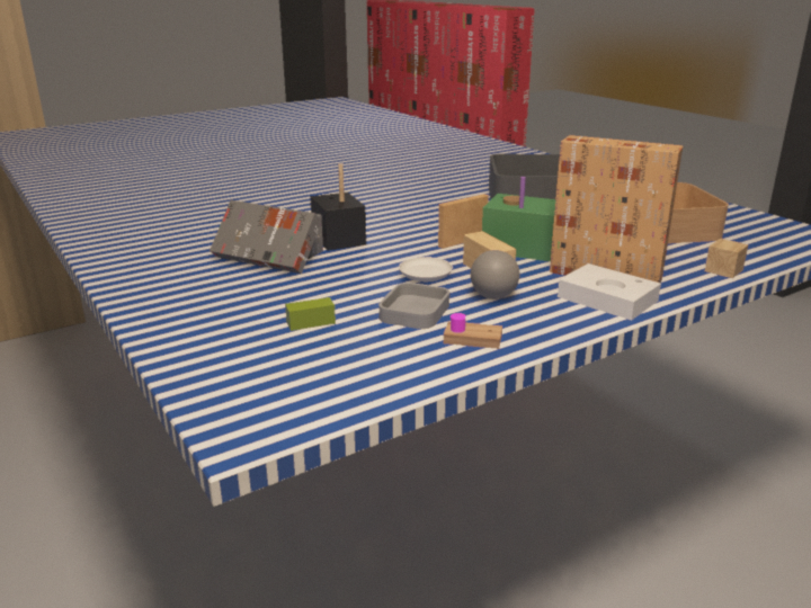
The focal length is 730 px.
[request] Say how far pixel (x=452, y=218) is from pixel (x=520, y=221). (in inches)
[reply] 4.5 inches
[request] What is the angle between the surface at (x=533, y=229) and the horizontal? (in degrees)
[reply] 90 degrees
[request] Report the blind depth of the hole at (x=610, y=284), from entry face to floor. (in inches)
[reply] 0.3 inches
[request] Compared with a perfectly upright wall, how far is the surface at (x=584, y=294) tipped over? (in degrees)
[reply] 0 degrees
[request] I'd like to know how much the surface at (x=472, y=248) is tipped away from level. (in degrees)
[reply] 89 degrees
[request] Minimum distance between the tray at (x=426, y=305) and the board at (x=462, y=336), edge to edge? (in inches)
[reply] 0.8 inches
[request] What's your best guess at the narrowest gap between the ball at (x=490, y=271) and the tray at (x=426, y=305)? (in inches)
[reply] 1.4 inches
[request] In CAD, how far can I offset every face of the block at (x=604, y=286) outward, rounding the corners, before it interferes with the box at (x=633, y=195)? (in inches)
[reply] 0.2 inches
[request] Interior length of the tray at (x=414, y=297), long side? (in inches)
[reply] 3.3 inches
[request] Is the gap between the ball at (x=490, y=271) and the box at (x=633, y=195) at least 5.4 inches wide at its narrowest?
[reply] nope
